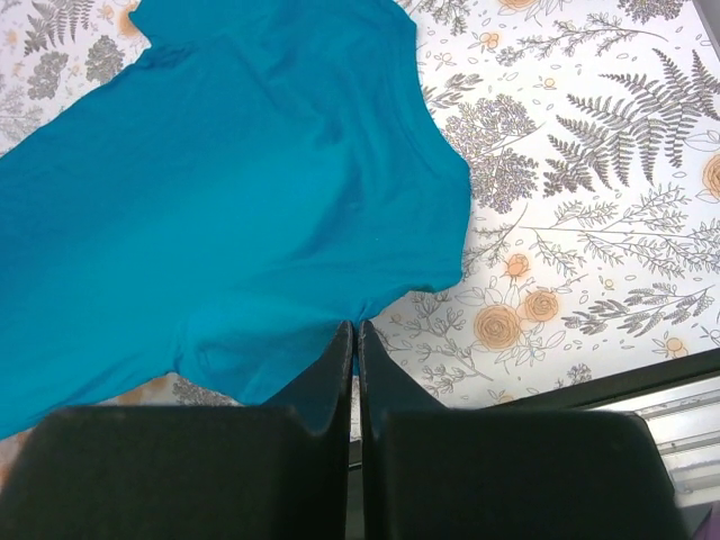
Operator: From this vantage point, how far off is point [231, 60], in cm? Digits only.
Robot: 46.3
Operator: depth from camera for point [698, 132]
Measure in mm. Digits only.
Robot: 347
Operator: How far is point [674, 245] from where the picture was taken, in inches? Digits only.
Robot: 13.8
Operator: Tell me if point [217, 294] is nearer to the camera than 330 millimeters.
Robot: no
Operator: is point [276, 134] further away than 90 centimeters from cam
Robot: no
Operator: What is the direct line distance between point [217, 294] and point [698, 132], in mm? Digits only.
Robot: 435
